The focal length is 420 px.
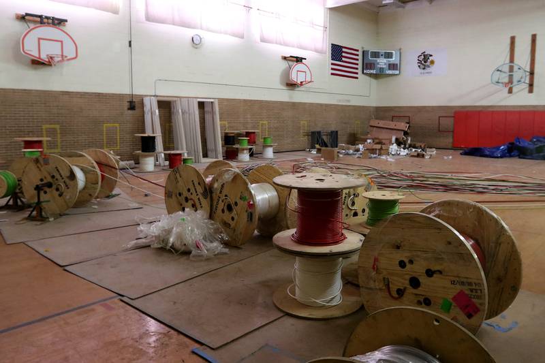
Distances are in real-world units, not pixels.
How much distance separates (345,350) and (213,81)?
11797 millimetres

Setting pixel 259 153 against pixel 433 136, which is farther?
pixel 433 136

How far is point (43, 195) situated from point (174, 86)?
692 cm

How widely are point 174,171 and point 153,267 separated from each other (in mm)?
1450

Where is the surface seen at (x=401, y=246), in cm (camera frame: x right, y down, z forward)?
(76, 38, 246)

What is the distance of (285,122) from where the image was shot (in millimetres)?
15586

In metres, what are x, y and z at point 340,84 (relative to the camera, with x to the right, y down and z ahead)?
(2.86, -4.08, 17.73)

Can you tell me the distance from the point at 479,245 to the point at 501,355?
25.5 inches

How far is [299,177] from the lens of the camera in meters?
3.43

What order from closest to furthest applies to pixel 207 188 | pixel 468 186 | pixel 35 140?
pixel 207 188, pixel 35 140, pixel 468 186

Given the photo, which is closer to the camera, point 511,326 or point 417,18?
point 511,326

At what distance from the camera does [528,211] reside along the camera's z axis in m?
5.97

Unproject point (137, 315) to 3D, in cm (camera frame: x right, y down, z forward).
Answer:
(-94, 93, 291)

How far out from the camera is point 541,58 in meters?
14.8

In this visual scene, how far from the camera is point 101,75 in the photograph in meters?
10.4

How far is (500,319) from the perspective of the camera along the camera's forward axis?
2.88 m

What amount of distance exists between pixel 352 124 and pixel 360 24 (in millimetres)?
4342

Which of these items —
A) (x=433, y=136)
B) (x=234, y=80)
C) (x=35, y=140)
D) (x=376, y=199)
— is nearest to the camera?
(x=376, y=199)

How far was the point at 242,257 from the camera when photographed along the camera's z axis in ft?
13.6

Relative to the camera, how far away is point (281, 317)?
116 inches

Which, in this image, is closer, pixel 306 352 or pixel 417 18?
pixel 306 352

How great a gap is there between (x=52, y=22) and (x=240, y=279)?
341 inches

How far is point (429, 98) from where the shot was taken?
17609mm
